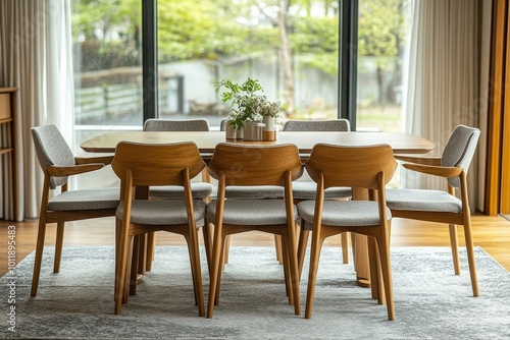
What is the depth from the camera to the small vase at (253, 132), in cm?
448.4
